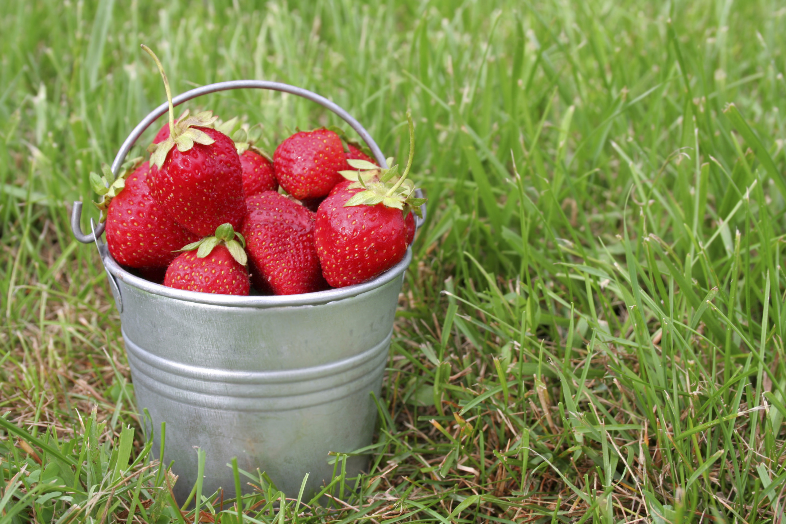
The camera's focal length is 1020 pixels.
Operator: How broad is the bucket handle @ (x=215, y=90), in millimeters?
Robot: About 100 millimeters
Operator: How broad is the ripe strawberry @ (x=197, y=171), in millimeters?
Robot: About 30 millimeters
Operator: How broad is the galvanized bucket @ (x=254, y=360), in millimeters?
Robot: About 115 millimeters
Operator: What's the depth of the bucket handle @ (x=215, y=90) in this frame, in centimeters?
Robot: About 36.2 centimeters
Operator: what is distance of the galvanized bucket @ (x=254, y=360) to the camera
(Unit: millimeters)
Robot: About 339 millimeters
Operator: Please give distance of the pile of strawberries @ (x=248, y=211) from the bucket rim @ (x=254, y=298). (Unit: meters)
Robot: About 0.044 meters
